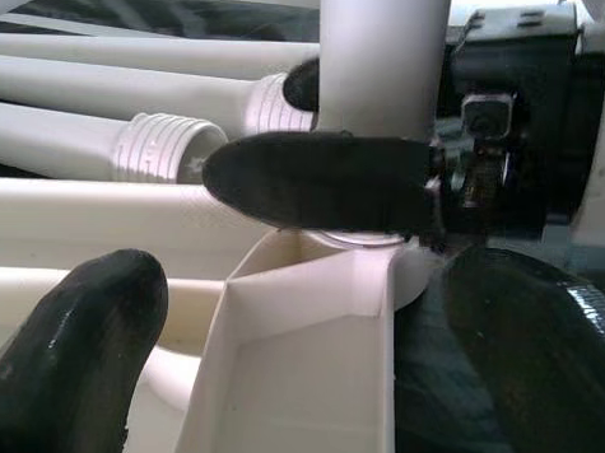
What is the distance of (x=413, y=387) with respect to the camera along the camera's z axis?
0.637ft

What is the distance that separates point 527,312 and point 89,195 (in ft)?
0.67

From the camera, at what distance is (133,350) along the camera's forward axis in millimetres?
80

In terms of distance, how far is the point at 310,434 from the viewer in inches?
6.29

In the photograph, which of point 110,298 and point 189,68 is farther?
point 189,68

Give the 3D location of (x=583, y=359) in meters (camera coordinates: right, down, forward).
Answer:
(0.035, 0.016, 0.065)

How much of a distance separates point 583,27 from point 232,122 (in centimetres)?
22.1

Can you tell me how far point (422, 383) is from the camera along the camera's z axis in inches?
7.70

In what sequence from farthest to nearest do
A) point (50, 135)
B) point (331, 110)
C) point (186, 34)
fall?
point (186, 34)
point (50, 135)
point (331, 110)

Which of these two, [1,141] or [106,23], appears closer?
[1,141]

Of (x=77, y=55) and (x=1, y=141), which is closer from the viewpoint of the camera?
(x=1, y=141)

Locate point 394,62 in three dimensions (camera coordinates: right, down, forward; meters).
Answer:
(0.026, -0.046, 0.148)

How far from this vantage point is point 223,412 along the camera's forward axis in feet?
0.54

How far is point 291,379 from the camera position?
6.87 inches

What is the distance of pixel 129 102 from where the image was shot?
1.158 feet

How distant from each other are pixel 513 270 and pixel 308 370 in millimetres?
108

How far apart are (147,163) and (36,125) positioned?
10.0 centimetres

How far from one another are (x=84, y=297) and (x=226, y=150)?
81mm

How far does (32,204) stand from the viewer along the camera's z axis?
23.5cm

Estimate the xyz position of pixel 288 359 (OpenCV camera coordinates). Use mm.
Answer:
(-5, 47, 181)

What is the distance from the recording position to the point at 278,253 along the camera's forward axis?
0.637 ft

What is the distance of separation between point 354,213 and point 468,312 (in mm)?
45

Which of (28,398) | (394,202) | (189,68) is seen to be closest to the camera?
(28,398)
